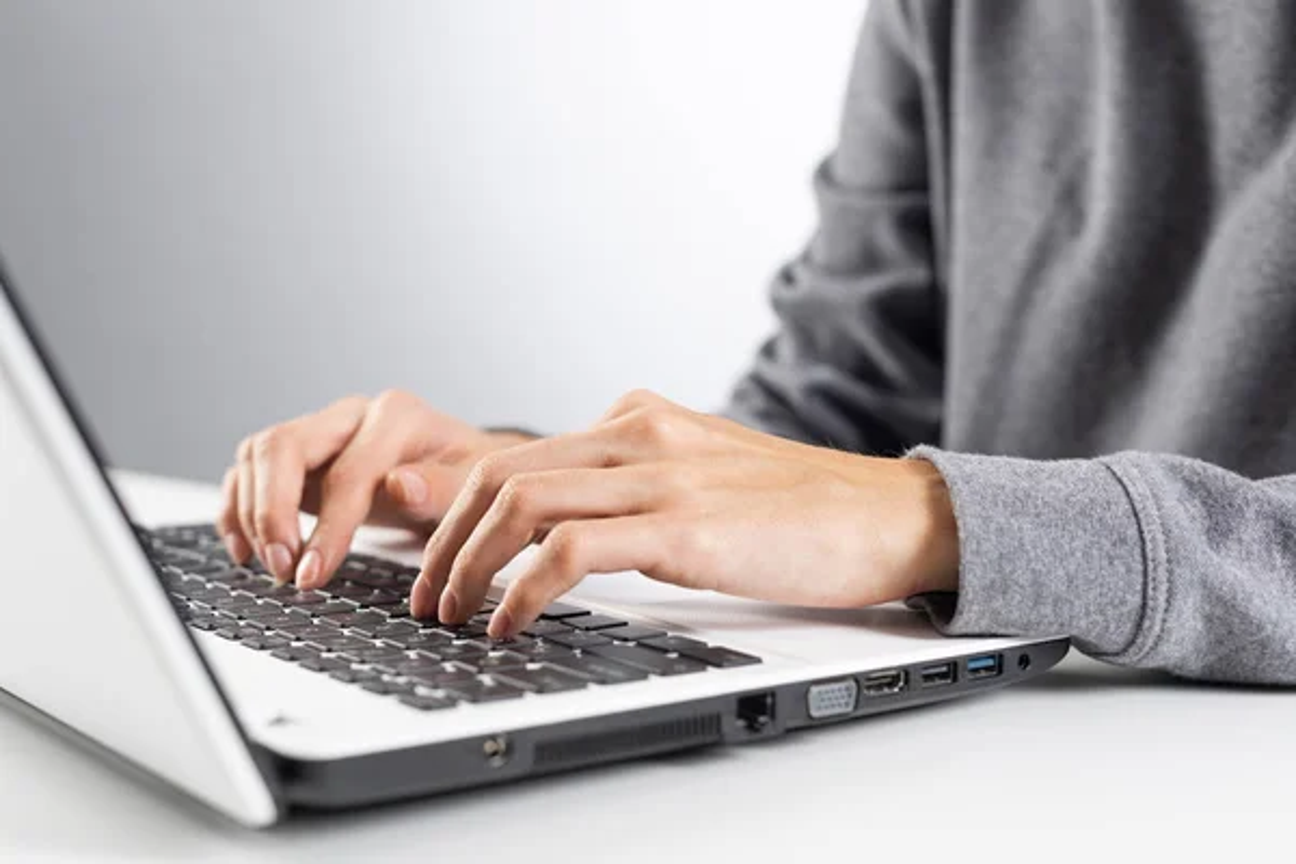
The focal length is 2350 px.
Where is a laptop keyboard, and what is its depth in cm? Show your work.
Pixel: (400, 642)
Edge pixels: (163, 582), (759, 659)
Apparent size = √((759 - 163)² + (659 - 582)²) = 601 px
True size ≈ 19.5 cm
Depth = focal length × true size / apparent size = 2350 × 19.5 / 601 = 76.2 cm
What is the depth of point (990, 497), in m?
0.790
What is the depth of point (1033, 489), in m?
0.793
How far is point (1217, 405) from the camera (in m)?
1.108
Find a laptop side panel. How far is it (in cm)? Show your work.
Pixel: (649, 731)
Edge pixels: (286, 795), (1063, 653)
Apparent size = √((1063 - 286)² + (795 - 653)²) = 790 px
True size ≈ 22.9 cm
Depth = focal length × true size / apparent size = 2350 × 22.9 / 790 = 68.1 cm
